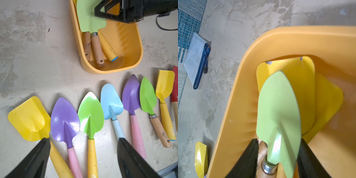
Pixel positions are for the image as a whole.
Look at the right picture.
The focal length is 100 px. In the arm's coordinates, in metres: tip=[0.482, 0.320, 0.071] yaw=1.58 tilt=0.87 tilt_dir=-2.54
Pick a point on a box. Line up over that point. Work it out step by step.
Box: pixel (336, 35)
Going straight down, the gripper lands at: (297, 135)
Gap right in the picture ~ 0.058 m
Gap up in the picture ~ 0.072 m
Picture right, in the arm's axes = (cos(yaw), sin(yaw)) = (cos(1.58), sin(1.58)) = (-0.009, 1.000)
Picture up, in the arm's axes = (-sin(yaw), cos(yaw)) = (-1.000, -0.009)
Move = gap right * picture right + gap up * picture up = 0.058 * (-0.009, 1.000) + 0.072 * (-1.000, -0.009) = (-0.073, 0.057) m
New position = tip + move = (0.482, 0.320) + (-0.073, 0.057) = (0.409, 0.377) m
Distance to move = sqrt((-0.073)**2 + 0.057**2) = 0.093 m
Lined up to begin with (within 0.02 m)? 0.093 >= 0.02, so no
